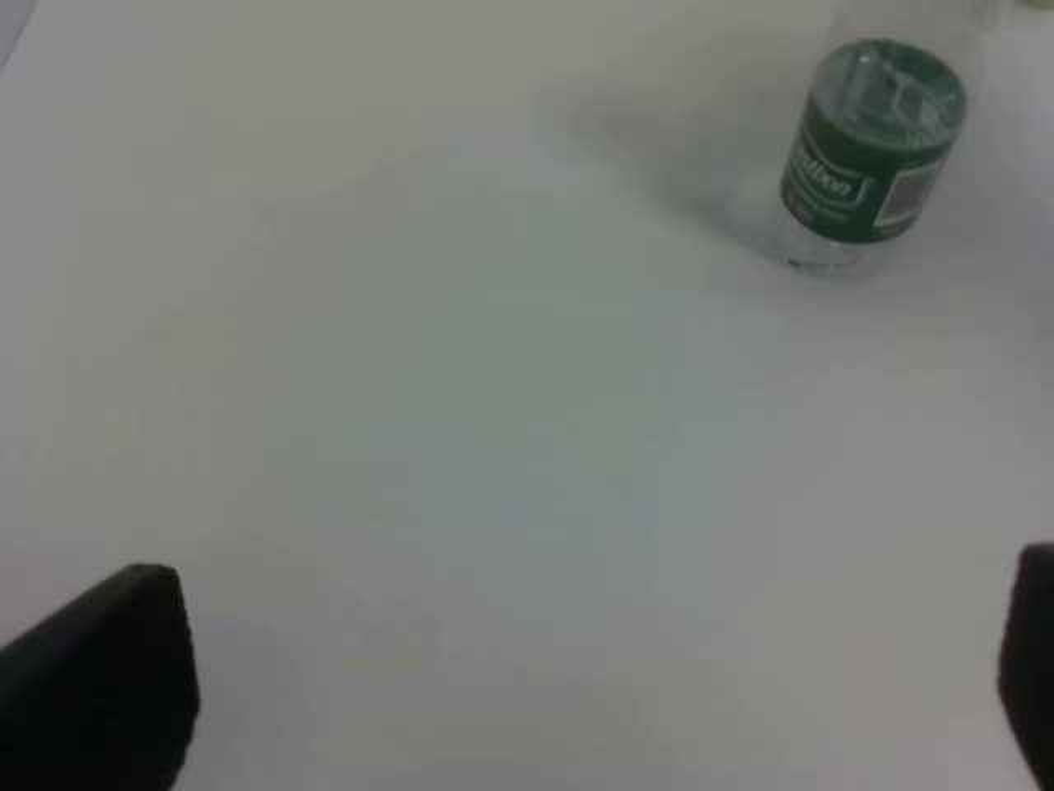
Find the real distance, not the image one, between the green label at <858, 190> and the bottle at <895, 83>. Report lengths in centimetres.
The green label at <858, 190> and the bottle at <895, 83> are 4.4 cm apart.

Report the longest visible dimension of the green label at <858, 190>. Report lengths in centimetres.
In real life, the green label at <858, 190> is about 8.0 cm long.

How far away does the bottle at <895, 83> sit from the point where this was shot, in centimetres?
From the lens, the bottle at <895, 83> is about 34.1 cm away.

Can you tell whether the green label at <858, 190> is broader than 3 cm? Yes or no?
Yes.

